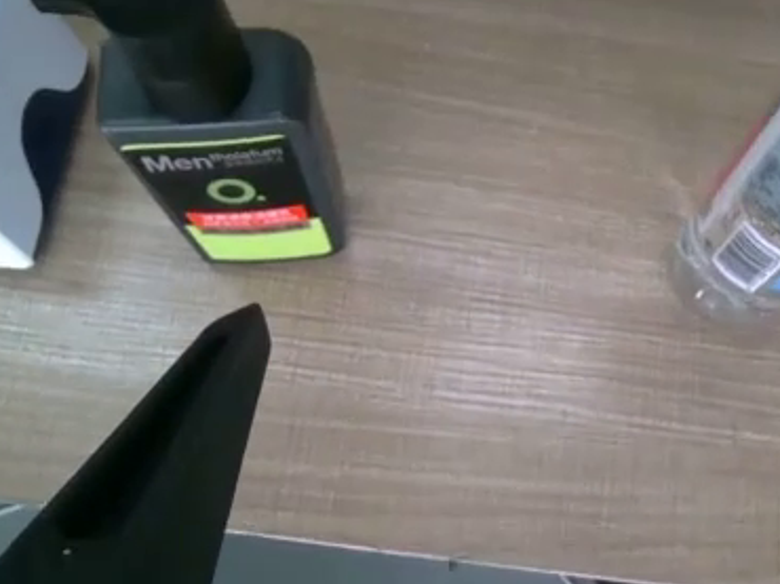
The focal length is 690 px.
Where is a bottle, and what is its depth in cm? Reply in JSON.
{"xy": [213, 125], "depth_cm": 20.5}
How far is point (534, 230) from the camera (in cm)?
30.7
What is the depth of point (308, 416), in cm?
27.8
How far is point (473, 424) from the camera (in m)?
0.280
